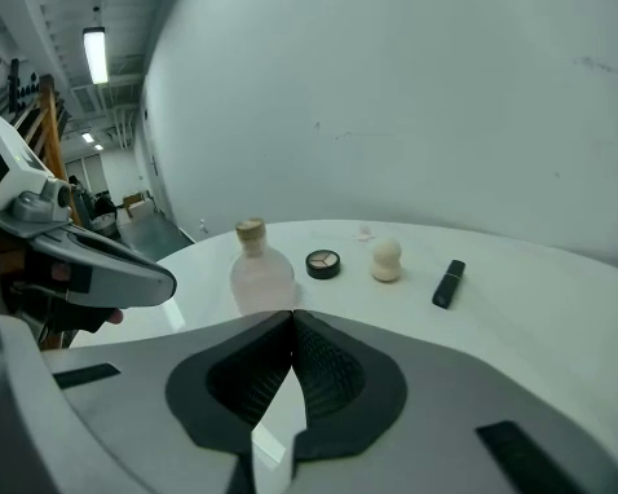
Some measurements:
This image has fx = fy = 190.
- Tell me how far into the scene the bottle at (259,273) sits, measured from the camera. A rough figure will do.
- The depth is 21 cm.
- Tell me how far into the scene pixel (263,210) sits, measured from the camera. A rough figure will do.
- The depth is 78 cm.
- Tell me how far into the scene pixel (348,250) sits, measured from the camera. A rough figure will do.
- The depth is 34 cm.
- Tell me how far into the scene pixel (243,80) sits, measured from the camera. A rough figure will do.
- The depth is 54 cm.
- Tell me how far into the scene pixel (404,66) sits, measured from the camera. A rough figure will do.
- The depth is 27 cm.
- Tell me how far into the scene pixel (405,166) sits, measured from the camera. A rough figure will do.
- The depth is 37 cm.
- From where this photo was taken, how far away is pixel (256,151)? A rough figure will do.
- Around 66 cm.
